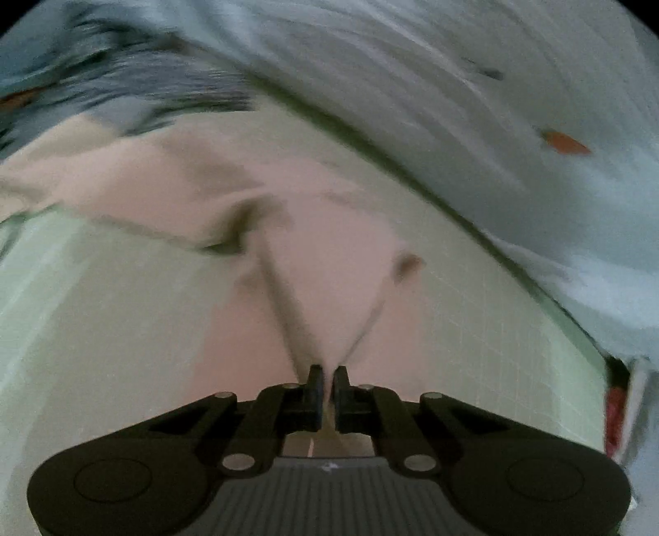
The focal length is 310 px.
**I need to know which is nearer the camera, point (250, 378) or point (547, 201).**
point (250, 378)

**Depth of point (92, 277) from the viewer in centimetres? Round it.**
19

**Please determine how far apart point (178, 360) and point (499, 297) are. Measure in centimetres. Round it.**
40

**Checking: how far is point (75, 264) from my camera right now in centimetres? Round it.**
19

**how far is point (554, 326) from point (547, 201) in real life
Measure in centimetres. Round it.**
25

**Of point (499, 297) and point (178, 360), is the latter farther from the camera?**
no

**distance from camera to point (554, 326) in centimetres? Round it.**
44

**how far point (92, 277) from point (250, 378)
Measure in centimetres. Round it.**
15

